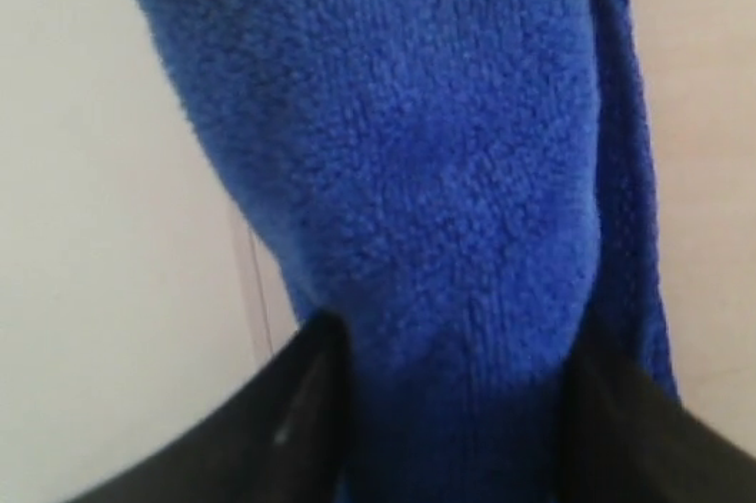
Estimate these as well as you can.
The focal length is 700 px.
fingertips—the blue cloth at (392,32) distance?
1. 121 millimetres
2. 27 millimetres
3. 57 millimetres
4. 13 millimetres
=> 3
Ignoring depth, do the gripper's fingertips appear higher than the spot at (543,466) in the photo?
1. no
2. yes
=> 2
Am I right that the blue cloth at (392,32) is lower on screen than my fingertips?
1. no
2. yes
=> 1
